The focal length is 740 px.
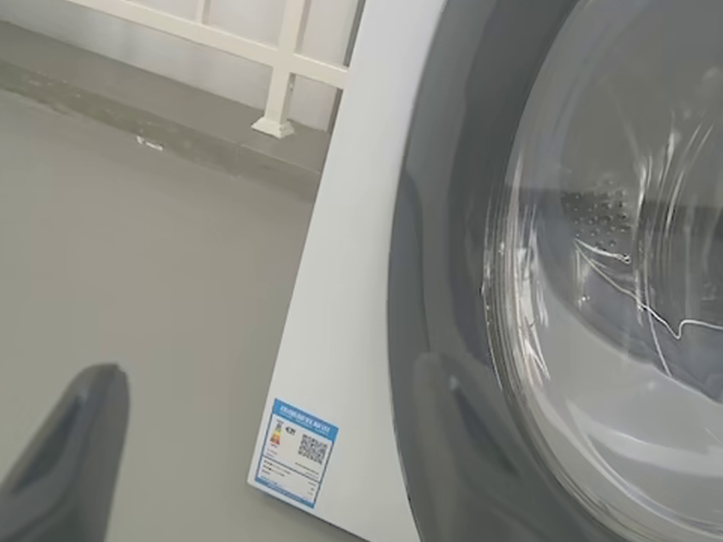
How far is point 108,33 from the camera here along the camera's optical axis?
1.707 m

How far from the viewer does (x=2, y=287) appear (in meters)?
0.971

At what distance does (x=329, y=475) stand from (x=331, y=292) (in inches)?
7.57

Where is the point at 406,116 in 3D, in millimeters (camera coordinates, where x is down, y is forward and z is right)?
(-110, 544, 33)

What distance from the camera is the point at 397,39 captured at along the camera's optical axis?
20.80 inches

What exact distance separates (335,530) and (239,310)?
41.3cm

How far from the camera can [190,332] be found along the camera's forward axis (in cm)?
98.7

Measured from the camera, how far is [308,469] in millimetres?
701

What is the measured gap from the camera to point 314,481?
0.704 m

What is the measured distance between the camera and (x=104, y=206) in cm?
125.6

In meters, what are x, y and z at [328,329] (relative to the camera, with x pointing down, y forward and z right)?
(0.053, 0.635, -0.027)

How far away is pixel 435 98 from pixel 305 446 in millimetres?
359

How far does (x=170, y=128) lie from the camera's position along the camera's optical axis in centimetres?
154.0

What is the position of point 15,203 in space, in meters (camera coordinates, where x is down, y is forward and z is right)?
(-0.110, 1.185, -0.568)

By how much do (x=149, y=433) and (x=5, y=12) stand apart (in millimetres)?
1417

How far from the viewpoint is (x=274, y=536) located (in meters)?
0.715
